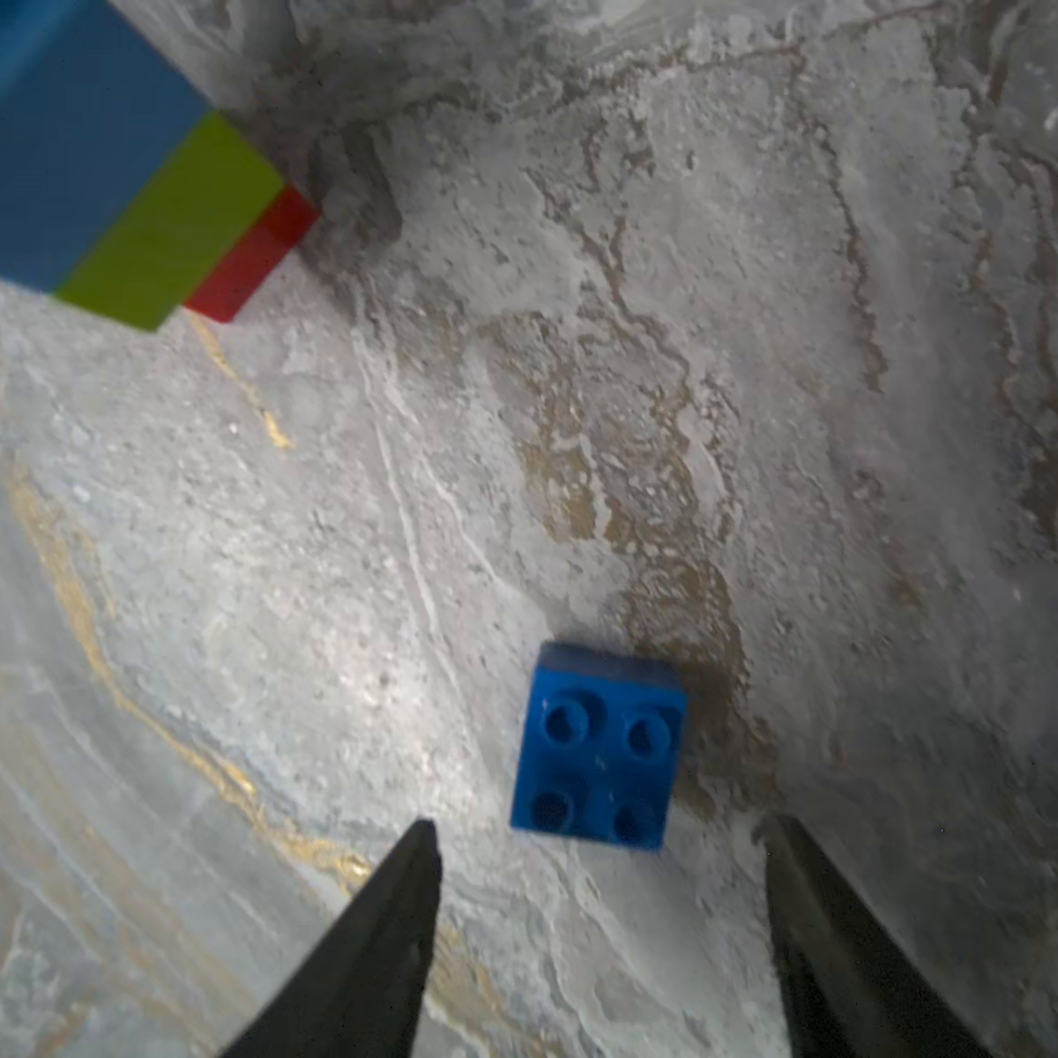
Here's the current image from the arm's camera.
In a selfie-style mirrored version of this photo, is the wide lime green brick at column 215, row 185 on the left side?
Answer: No.
Someone sees this photo directly on a screen. Which half, left or right, should they look at to find the wide lime green brick at column 215, row 185?
Answer: Left.
If the image is revealed gradually from the bottom up, which of the wide lime green brick at column 215, row 185 or the dark blue brick at column 609, row 707 appears first?
Answer: The dark blue brick.
